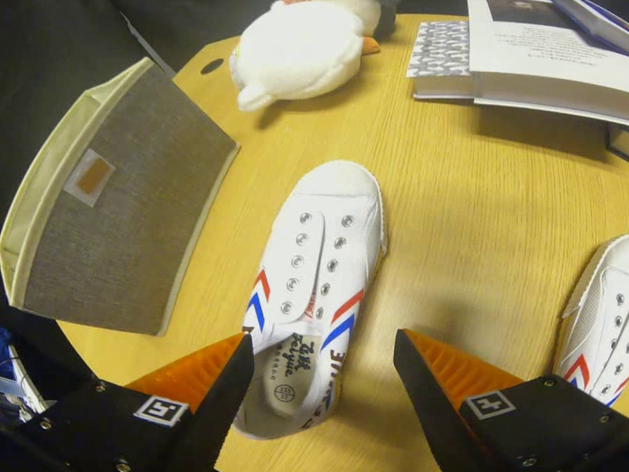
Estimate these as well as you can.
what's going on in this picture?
a gripper with orange fingers is over a wooden table holding a pair of white sneakers with red and blue stripes, a fabric bin, a white plush toy and some books.
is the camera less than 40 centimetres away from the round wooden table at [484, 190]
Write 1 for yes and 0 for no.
1
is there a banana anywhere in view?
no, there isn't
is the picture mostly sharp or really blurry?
mostly sharp, a bit grainy
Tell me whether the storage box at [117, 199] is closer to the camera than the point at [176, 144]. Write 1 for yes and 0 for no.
1
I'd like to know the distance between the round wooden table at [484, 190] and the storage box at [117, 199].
That's roughly 30.6 centimetres.
